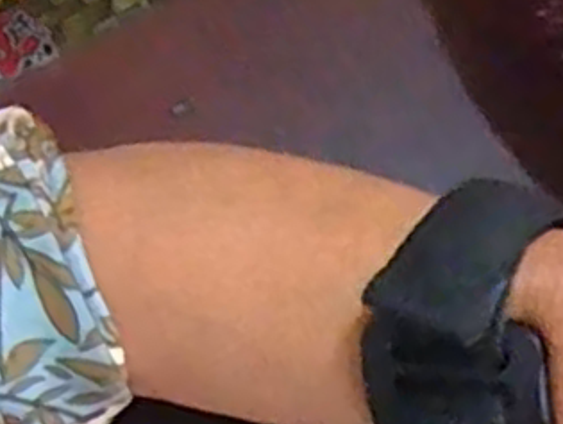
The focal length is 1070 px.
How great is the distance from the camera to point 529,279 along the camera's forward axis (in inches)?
7.94

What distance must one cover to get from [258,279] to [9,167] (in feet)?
0.214

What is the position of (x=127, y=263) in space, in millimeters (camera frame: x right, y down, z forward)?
(-36, 12, 248)

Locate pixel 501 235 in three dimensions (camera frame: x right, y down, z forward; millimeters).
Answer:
(40, 4, 207)

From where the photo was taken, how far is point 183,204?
0.244 m

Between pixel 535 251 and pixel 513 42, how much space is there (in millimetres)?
196

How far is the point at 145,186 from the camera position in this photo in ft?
0.831

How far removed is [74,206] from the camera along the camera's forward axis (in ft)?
0.829

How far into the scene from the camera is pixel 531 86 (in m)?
0.379

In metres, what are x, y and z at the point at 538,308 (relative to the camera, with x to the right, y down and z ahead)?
(0.045, 0.017, 0.199)

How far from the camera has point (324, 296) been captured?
226 mm

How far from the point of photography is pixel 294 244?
9.14 inches

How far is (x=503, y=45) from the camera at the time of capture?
15.26 inches

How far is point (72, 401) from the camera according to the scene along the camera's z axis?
0.819ft

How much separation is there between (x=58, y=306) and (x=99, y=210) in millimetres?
27
